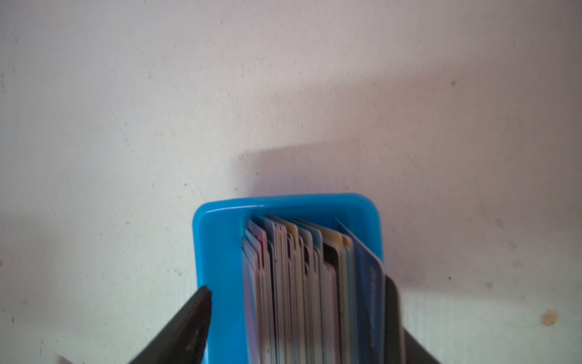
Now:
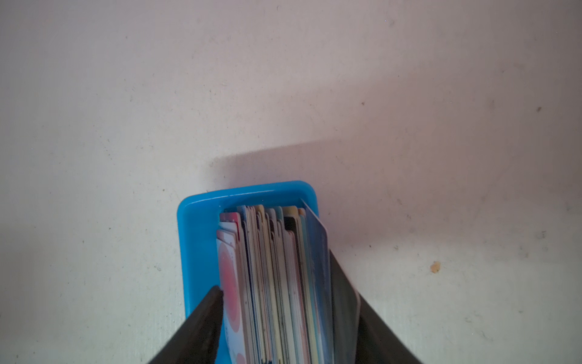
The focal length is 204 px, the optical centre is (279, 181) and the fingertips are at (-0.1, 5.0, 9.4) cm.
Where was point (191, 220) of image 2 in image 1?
[210, 229]
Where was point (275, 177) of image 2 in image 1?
[322, 179]
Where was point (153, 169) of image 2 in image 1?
[174, 159]
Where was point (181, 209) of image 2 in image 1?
[197, 218]
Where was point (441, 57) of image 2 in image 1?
out of view
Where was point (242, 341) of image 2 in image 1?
out of view
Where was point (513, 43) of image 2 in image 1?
out of view
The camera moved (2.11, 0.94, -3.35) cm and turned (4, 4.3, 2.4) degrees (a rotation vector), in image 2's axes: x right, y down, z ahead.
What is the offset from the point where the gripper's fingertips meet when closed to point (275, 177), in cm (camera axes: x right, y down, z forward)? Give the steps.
Match in image 1: (322, 179)
Lens distortion: small
Without the rotation = (322, 179) rotated by (-4, -4.3, -2.4) degrees = (306, 192)
Shift in x = 306 − 275 = 31 px
Pixels from centre = 306 − 279 = 27 px
Depth = (focal length × move right − pixels from centre × move ahead) / shift = (204 × 2.11 − 27 × (-3.35)) / 31 = (430.44 − (-90.45)) / 31 = 520.89 / 31 = 16.8 cm
Right of the camera = (x − centre x) × depth / focal length = (275 − 279) × 16.8 / 204 = -0.3 cm
Down from the camera = (y − centre y) × depth / focal length = (177 − 181) × 16.8 / 204 = -0.3 cm
From the fingertips = (right, down, depth) − fingertips = (-0.3, -0.3, 16.8) − (-0.1, 5.0, 9.4) = (-0.2, -5.3, 7.4) cm
Would closing now pinch that exact spot? no
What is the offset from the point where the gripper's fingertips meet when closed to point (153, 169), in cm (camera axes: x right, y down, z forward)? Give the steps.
Match in image 1: (174, 159)
Lens distortion: small
Without the rotation = (174, 159) rotated by (-4, -4.3, -2.4) degrees = (154, 178)
Shift in y = 178 − 169 = 9 px, too small to triangulate
Depth ≈ 19.4 cm
Right of the camera = (x − centre x) × depth / focal length = (153 − 279) × 19.4 / 204 = -12.0 cm
Down from the camera = (y − centre y) × depth / focal length = (169 − 181) × 19.4 / 204 = -1.1 cm
From the fingertips = (right, down, depth) − fingertips = (-12.0, -1.1, 19.4) − (-0.1, 5.0, 9.4) = (-11.9, -6.1, 10.0) cm
Would closing now pinch that exact spot? no
